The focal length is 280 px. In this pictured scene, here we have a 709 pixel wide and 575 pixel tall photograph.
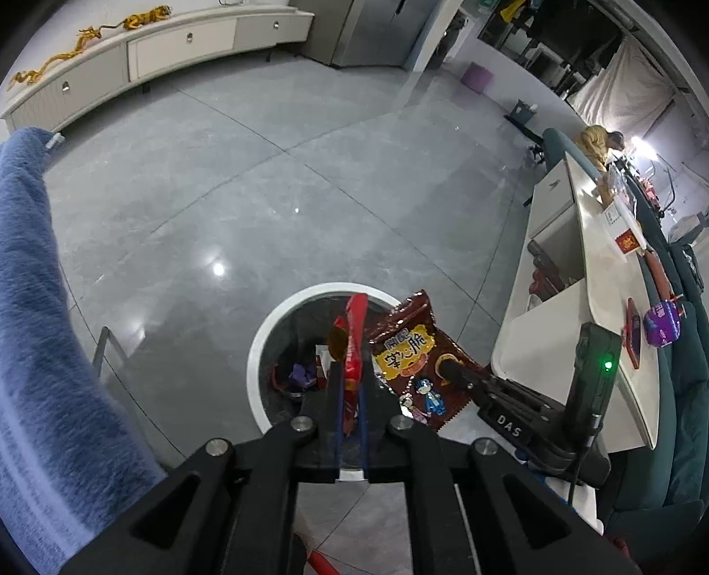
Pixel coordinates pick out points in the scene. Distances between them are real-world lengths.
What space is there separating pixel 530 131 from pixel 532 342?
3.282 meters

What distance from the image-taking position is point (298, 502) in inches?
16.29

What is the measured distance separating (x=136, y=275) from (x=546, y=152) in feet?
7.770

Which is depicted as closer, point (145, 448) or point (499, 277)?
point (145, 448)

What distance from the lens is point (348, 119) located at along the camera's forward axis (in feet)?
3.557

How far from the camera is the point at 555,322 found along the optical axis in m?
0.439

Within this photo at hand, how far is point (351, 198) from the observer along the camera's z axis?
32.71 inches

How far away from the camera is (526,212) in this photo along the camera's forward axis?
50.14 inches

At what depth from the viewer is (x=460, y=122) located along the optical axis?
158.7 centimetres

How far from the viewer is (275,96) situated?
103.6 centimetres

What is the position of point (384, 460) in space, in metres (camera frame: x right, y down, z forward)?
(0.009, 0.051, 0.069)

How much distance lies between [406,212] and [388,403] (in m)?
0.859

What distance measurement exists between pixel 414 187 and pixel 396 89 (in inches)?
45.26

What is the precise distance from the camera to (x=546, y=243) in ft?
2.555

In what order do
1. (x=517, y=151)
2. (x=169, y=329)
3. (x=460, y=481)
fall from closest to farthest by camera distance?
(x=460, y=481) < (x=169, y=329) < (x=517, y=151)

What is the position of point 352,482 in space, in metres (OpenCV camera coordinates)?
(-0.004, 0.406, 0.466)

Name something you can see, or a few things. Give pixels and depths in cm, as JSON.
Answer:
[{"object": "white-rimmed bin", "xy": [264, 335], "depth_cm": 30.1}]

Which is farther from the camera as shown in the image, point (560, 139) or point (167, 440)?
point (560, 139)
